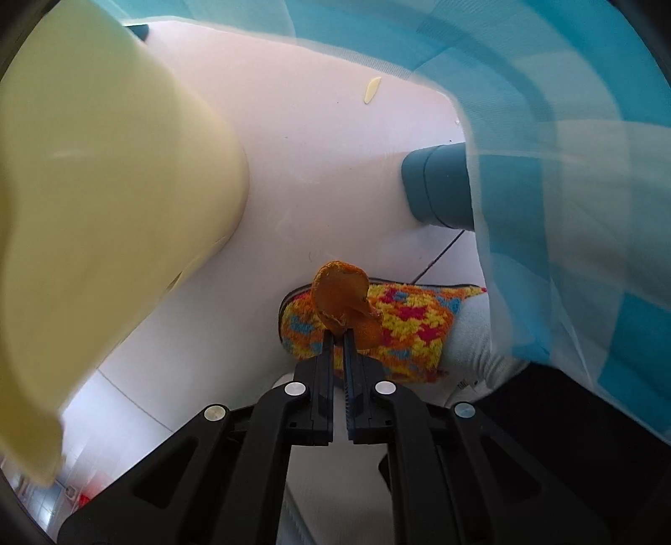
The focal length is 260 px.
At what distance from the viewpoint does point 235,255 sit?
0.21 meters

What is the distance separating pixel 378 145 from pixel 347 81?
67 mm

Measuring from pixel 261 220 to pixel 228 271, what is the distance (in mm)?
53

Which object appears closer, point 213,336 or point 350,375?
point 350,375

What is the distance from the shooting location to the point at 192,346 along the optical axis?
0.745 feet

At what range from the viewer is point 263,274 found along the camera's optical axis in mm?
222

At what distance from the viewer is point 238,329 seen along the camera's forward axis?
0.23m

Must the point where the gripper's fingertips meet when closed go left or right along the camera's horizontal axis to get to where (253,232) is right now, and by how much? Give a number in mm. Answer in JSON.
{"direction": "left", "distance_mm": 68}

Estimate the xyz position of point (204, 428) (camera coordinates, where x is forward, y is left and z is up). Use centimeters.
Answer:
(5.6, 3.6, -4.4)

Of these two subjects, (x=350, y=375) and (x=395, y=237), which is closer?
(x=350, y=375)

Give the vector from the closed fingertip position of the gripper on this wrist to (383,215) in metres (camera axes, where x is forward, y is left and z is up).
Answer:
(0.092, -0.044, 0.085)

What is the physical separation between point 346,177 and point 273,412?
0.626 feet

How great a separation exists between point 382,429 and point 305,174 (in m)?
0.19

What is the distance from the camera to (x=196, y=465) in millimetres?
43

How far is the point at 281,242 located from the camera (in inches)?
8.57

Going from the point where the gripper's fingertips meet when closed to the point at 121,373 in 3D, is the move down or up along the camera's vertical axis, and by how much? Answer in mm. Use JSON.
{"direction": "down", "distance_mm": 91}

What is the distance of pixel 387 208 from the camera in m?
0.22

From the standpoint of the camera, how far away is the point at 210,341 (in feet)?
0.75

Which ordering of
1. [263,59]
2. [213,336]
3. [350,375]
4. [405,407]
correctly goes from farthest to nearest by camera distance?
1. [213,336]
2. [263,59]
3. [350,375]
4. [405,407]

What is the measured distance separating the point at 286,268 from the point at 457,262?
172 mm

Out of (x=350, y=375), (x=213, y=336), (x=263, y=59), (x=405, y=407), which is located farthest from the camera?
(x=213, y=336)

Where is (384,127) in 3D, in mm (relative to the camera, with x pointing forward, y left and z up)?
(201, -45, 128)

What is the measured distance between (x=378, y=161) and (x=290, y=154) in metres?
0.08

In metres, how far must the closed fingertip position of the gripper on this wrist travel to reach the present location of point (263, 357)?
0.14

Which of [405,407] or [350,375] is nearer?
[405,407]

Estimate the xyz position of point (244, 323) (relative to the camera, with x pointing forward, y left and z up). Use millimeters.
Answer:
(231, 84, -49)

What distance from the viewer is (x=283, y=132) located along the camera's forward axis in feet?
0.63
